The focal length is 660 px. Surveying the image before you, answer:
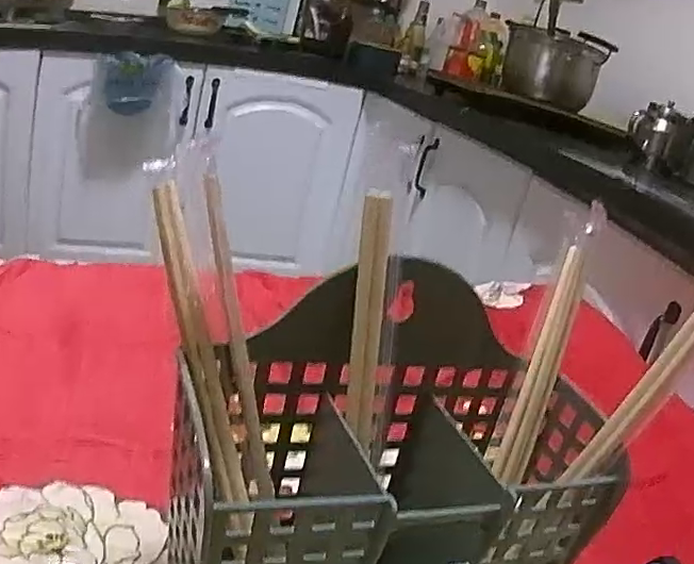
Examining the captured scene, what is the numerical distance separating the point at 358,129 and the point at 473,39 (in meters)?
0.472

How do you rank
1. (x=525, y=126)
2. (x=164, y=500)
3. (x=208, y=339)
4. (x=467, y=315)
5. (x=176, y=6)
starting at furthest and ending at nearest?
(x=176, y=6) → (x=525, y=126) → (x=164, y=500) → (x=467, y=315) → (x=208, y=339)

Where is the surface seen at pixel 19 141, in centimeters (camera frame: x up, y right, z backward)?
(38.0, -80.7, -147.5)

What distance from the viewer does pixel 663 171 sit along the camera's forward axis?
1152 millimetres

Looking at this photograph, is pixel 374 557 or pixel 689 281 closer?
pixel 374 557

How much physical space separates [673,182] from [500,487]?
922mm

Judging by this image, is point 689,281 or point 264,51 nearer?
point 689,281

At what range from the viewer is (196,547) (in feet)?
0.647

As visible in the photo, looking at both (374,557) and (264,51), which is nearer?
(374,557)

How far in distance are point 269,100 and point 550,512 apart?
4.923ft

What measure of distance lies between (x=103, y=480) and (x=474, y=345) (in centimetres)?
20.0

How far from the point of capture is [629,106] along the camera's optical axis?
1.508 metres

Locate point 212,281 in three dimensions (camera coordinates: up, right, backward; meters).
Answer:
(0.001, -0.047, -0.229)

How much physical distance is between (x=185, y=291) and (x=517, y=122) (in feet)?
3.391

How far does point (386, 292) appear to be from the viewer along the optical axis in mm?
250

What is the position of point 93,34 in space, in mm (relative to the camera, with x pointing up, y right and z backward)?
(619, -603, -1431)

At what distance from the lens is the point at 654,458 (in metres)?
0.451

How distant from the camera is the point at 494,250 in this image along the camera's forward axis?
1.024 meters

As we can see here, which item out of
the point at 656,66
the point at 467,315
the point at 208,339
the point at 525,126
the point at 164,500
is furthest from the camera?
the point at 656,66

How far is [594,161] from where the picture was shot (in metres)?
0.881

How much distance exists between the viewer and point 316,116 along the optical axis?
5.442ft

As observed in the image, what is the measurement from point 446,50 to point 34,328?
174.1cm

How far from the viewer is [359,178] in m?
1.652
